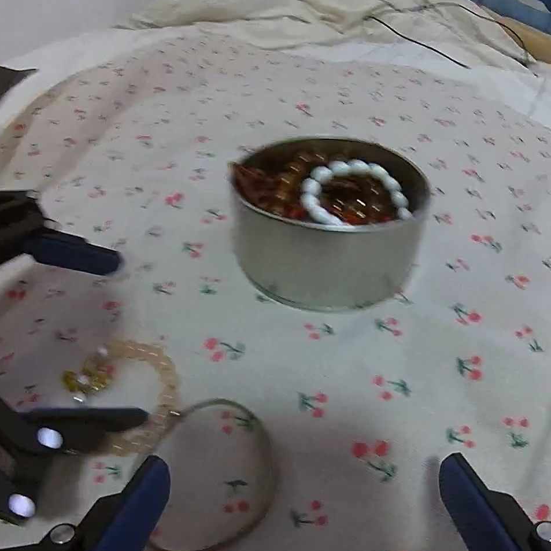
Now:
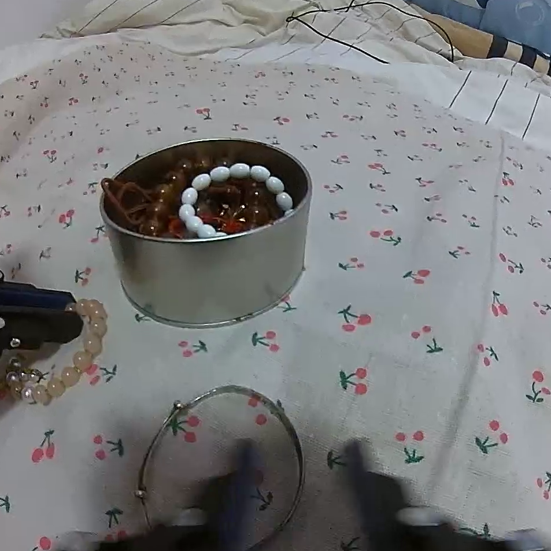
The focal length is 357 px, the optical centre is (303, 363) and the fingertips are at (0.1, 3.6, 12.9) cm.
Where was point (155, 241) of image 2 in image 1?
[292, 225]
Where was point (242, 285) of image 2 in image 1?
[365, 275]
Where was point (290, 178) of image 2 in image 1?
[405, 179]
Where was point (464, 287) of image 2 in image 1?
out of view
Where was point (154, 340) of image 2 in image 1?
[279, 321]
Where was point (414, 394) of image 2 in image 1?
[519, 385]
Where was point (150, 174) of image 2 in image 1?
[271, 163]
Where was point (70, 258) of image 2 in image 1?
[182, 237]
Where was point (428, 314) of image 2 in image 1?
[528, 317]
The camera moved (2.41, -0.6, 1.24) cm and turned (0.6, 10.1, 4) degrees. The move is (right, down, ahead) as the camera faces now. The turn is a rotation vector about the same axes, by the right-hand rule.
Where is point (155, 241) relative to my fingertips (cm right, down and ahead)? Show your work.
In image 1: (292, 225)
Lens distortion: too large to triangulate
Estimated depth ≈ 11.5 cm
Right of the camera ≈ -5.3 cm
Down from the camera ≈ -4.4 cm
Offset = (right, down, depth) - fingertips = (-5.3, -4.4, 11.5) - (0.1, 3.6, 12.9) = (-5.4, -8.0, -1.4) cm
Between the fingers? no
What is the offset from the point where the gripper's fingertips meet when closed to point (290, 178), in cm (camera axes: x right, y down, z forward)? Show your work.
In image 1: (405, 179)
Lens distortion: too large to triangulate
Estimated depth ≈ 16.0 cm
Right of the camera ≈ -0.7 cm
Down from the camera ≈ -9.2 cm
Offset = (right, down, depth) - fingertips = (-0.7, -9.2, 16.0) - (0.1, 3.6, 12.9) = (-0.8, -12.8, 3.1) cm
Between the fingers? no
